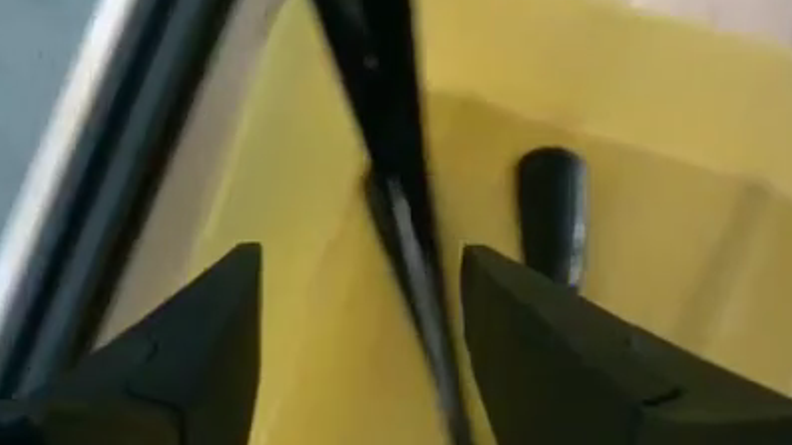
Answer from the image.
**Question:** Someone facing the camera is told to glance toward the yellow bin at 759,144. With 12 o'clock straight ahead, should they glance nearer 9 o'clock or 3 o'clock?
**Answer:** 9 o'clock.

**Question:** Turned upside down by a half turn, would the image show the yellow bin at 759,144 in its left half?
**Answer:** Yes.

